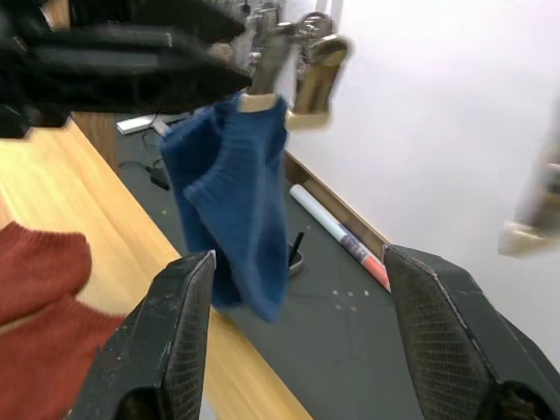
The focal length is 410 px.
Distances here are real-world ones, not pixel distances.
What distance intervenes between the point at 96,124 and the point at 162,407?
51.3 centimetres

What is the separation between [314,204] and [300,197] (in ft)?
0.20

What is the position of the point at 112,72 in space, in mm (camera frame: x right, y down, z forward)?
(-52, -43, 122)

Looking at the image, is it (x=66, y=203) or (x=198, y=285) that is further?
(x=66, y=203)

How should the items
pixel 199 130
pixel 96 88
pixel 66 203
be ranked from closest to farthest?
pixel 96 88
pixel 199 130
pixel 66 203

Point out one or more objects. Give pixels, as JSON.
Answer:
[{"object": "clip", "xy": [318, 78]}]

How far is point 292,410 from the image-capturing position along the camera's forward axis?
263mm

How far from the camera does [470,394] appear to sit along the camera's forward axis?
6.2cm

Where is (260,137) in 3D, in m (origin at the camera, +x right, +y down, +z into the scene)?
(-0.010, -0.037, 0.208)

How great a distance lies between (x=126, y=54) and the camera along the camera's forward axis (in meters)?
0.12

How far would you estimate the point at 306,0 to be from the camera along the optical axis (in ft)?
3.81

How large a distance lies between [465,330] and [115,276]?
0.999 ft

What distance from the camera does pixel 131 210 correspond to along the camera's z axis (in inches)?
14.76

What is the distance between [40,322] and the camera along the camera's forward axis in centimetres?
27.7

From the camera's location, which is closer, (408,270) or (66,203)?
(408,270)

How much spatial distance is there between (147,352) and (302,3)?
4.200 feet

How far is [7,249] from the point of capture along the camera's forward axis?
316 millimetres

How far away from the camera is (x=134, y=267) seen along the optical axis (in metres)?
0.33
